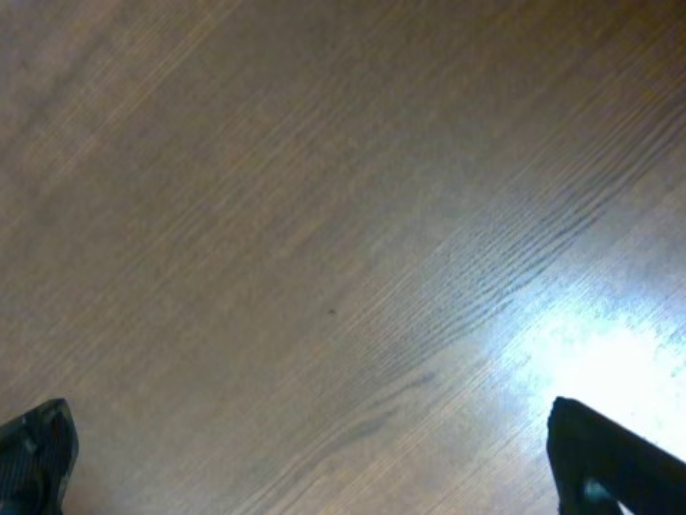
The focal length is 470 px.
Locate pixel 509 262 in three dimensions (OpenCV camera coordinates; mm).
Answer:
(115, 3, 335)

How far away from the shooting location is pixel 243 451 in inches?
12.64

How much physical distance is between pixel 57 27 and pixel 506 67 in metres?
0.30

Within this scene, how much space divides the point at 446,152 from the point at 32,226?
28.6 cm

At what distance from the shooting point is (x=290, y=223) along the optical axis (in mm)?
314

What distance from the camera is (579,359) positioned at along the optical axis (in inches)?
13.66

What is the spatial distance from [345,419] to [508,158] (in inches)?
8.43

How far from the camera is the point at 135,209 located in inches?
11.84

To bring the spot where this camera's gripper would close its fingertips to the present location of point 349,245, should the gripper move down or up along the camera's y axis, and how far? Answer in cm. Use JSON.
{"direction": "up", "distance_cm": 4.3}

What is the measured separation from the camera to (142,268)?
30.4cm

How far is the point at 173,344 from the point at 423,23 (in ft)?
0.91

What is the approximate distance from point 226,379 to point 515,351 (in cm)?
20.4

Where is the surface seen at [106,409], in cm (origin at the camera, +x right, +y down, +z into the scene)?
(-16.4, 10.6, 30.7)

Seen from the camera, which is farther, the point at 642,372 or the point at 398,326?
the point at 642,372

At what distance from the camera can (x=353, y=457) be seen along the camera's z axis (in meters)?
0.33

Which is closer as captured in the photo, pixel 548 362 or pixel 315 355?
pixel 315 355

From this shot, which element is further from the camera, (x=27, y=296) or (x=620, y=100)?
(x=620, y=100)

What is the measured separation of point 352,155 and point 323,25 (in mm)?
89

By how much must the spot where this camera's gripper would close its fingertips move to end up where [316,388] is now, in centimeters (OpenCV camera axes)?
(-1.0, 5.7, 23.0)

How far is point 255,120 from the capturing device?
0.31 meters

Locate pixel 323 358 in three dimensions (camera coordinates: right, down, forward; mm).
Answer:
(-14, 70, 323)

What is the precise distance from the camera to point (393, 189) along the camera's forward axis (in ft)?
1.05

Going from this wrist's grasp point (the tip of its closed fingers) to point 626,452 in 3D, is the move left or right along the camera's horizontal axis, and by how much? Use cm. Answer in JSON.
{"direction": "right", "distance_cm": 5.4}

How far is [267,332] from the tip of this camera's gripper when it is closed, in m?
0.23

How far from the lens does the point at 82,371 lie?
11.95 inches
